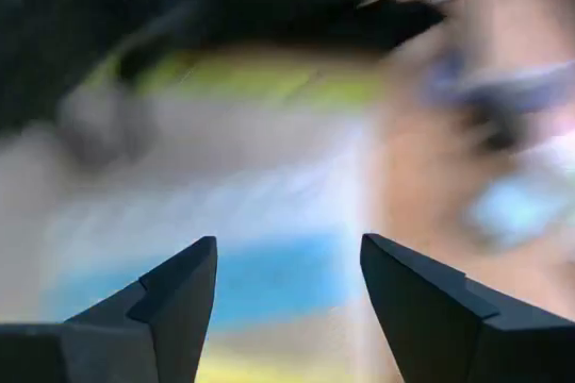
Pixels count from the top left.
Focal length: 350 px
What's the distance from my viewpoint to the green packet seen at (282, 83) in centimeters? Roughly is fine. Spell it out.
twenty-nine centimetres
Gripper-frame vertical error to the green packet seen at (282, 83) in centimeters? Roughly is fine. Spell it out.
up: four centimetres
